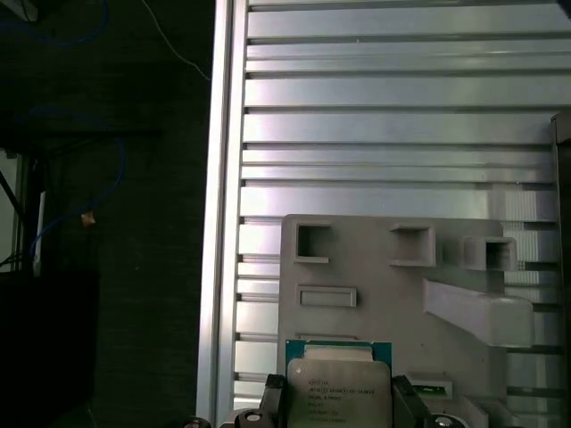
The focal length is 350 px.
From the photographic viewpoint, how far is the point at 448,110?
1.195 feet

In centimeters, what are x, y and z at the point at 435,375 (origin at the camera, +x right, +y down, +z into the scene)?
(13.9, 14.7, 32.6)

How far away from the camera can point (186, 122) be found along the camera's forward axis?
125.3 cm

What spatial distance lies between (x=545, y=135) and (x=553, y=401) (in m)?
0.256

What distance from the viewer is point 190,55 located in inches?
50.72

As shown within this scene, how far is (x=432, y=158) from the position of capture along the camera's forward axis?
0.358 m

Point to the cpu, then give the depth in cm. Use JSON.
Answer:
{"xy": [340, 385], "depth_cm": 12.6}

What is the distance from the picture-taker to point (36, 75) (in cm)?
133.9

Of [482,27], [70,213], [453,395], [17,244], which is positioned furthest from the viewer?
[70,213]

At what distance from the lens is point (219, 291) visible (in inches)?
14.52

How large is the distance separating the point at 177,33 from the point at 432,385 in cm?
140.8

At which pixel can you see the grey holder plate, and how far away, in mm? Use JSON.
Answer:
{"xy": [376, 285], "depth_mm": 346}

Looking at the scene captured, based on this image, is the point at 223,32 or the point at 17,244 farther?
the point at 17,244

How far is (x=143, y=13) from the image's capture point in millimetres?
1327

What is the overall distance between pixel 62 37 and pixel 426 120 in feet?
5.027

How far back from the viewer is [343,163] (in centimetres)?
36.6

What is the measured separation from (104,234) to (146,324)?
13.56 inches

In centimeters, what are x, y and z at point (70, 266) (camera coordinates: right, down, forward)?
(-74.9, 16.6, 121.2)

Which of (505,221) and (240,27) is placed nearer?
(505,221)
